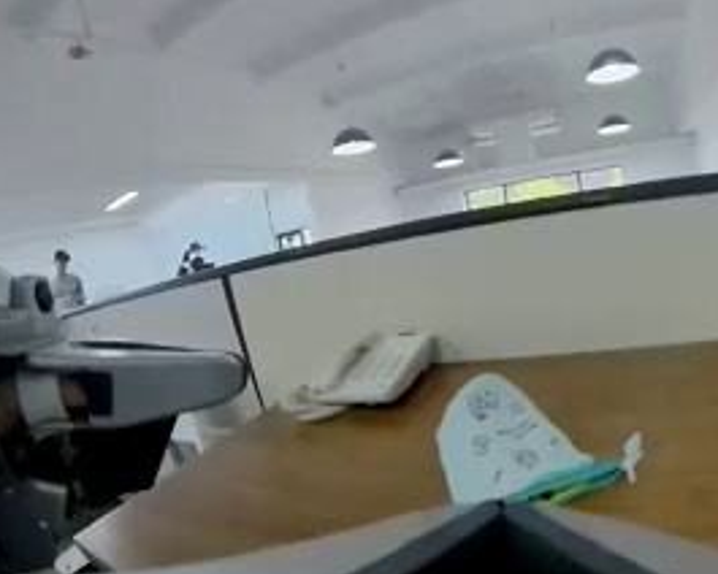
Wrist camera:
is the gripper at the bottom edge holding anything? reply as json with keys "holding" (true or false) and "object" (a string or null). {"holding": false, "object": null}
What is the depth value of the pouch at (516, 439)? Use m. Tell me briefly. The depth is 0.37 metres.
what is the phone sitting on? the phone is sitting on a brown wooden desk, next to a low partition.
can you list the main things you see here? there's a wooden desk with a pale desk phone and a light drawstring pouch with dark doodles, a partition behind it, hanging dome lamps, two people in the background, and some grey robot-like equipment on the left.
